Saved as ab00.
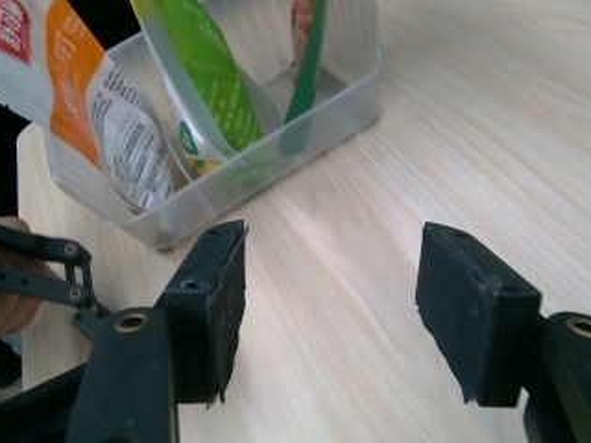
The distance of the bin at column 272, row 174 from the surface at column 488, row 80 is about 18.6 centimetres.
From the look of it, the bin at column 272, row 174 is 30.7 centimetres from the camera.
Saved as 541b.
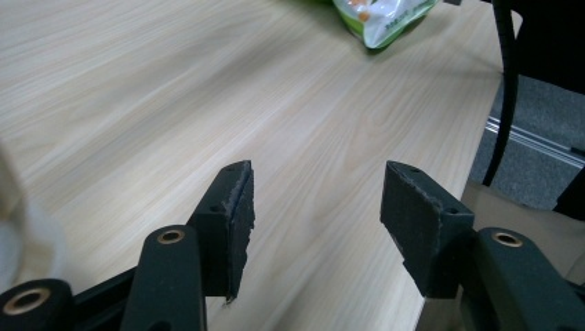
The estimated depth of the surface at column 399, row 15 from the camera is 29.0 centimetres.
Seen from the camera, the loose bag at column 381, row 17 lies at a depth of 28.4 centimetres.
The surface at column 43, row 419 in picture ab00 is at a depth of 6.4 centimetres.
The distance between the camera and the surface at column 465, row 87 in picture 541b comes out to 26.3 centimetres.
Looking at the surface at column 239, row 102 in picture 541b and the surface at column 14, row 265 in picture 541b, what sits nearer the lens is the surface at column 14, row 265 in picture 541b.
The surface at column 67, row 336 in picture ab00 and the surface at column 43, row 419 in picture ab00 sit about 26.7 centimetres from each other.
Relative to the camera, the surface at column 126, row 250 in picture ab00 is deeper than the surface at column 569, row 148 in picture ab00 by 6.3 centimetres.
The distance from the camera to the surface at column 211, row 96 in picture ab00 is 26.0 centimetres.
